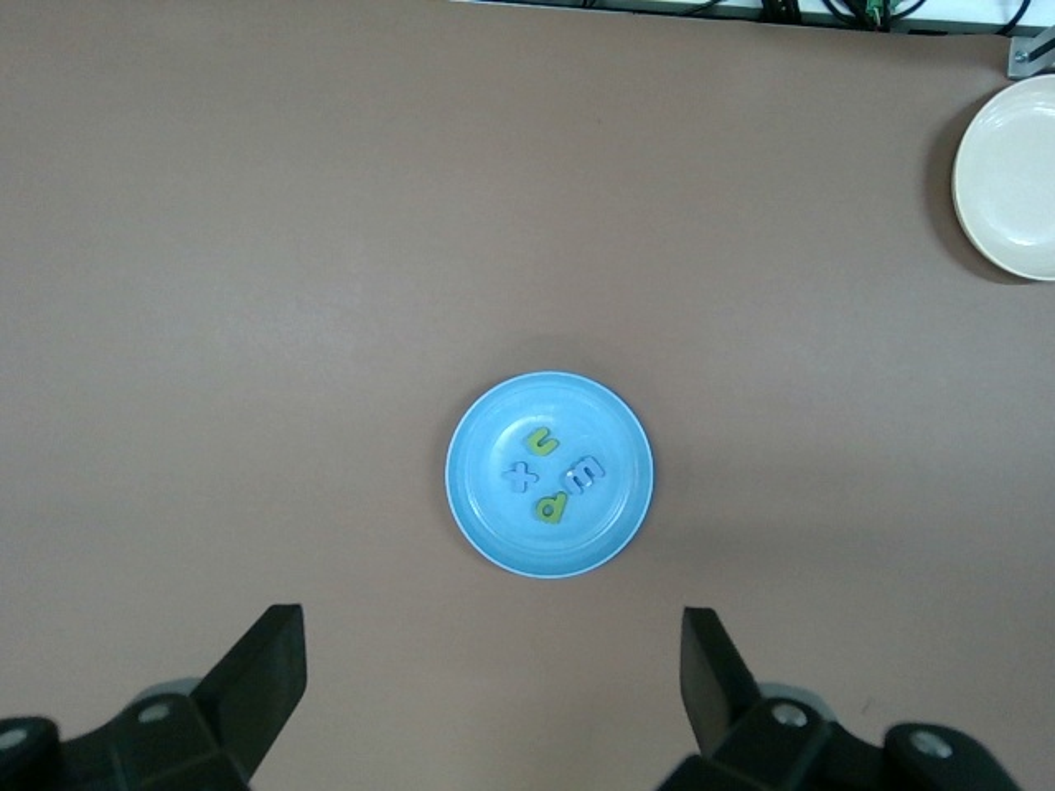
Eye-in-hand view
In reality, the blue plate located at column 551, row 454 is 0.20 m wide.
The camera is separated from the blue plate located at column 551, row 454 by 0.63 m.
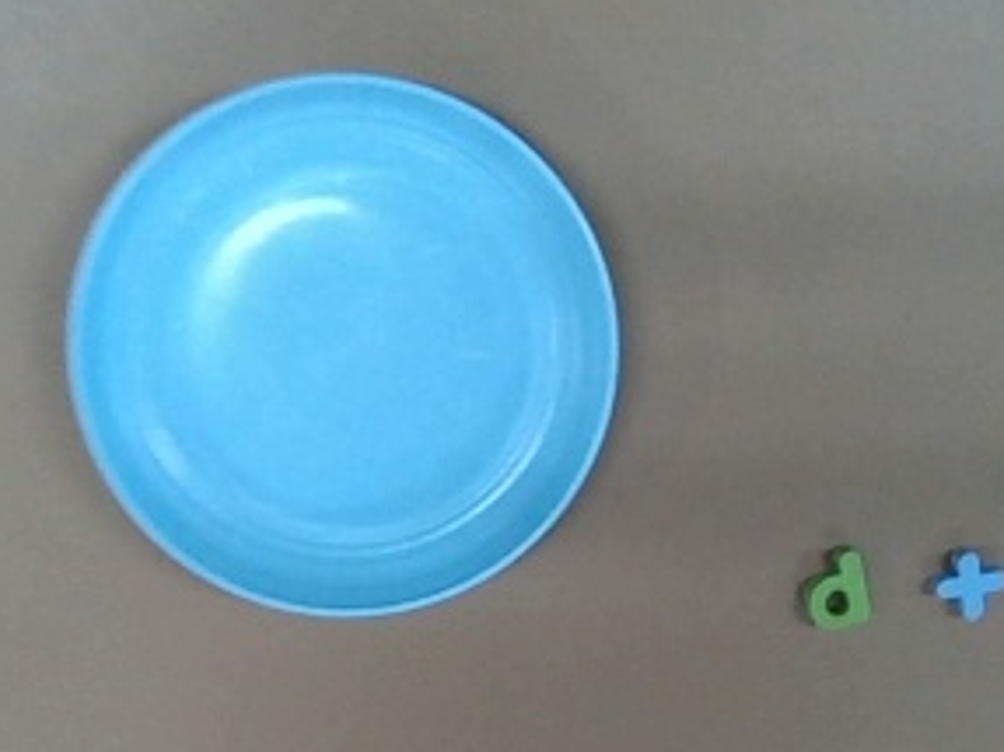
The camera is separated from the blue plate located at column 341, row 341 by 0.51 m.
